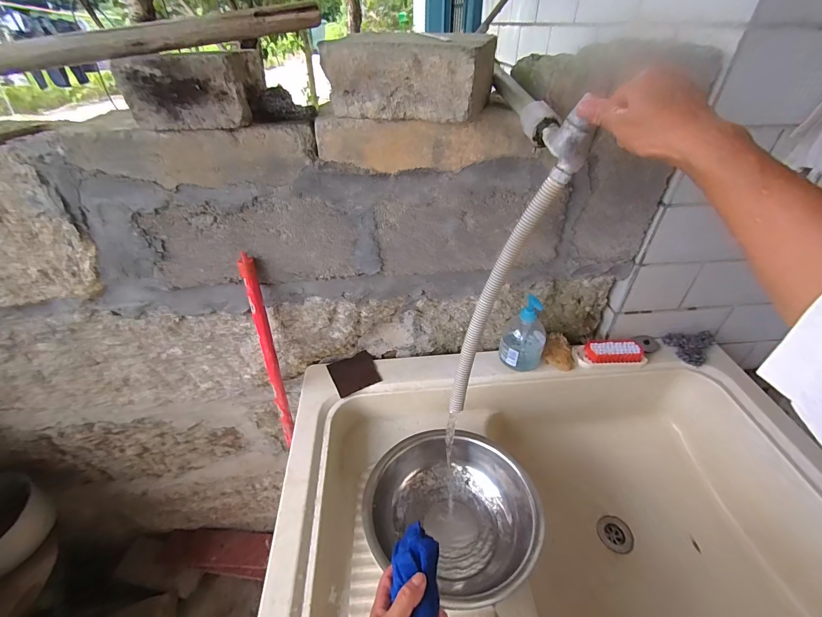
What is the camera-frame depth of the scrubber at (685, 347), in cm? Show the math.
Edge pixels: (662, 341), (715, 341)
True span parallel to the image plane ≈ 11.4 cm
Span in the image = 715 - 662 = 53 px
Focal length ≈ 360 px
Distance from the camera = focal length * true span / span in the image = 360 * 11.4 / 53 = 77.4 cm
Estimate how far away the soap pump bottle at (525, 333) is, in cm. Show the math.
Edge pixels: (534, 295), (515, 370)
True span parallel to the image plane ≈ 15.7 cm
Span in the image = sqrt((534 - 515)^2 + (370 - 295)^2) = 77 px
Distance from the camera = focal length * true span / span in the image = 360 * 15.7 / 77 = 73.4 cm
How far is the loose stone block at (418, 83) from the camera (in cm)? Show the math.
Edge pixels: (320, 62), (494, 64)
True span parallel to the image plane ≈ 23.3 cm
Span in the image = sqrt((494 - 320)^2 + (64 - 62)^2) = 174 px
Distance from the camera = focal length * true span / span in the image = 360 * 23.3 / 174 = 48.2 cm
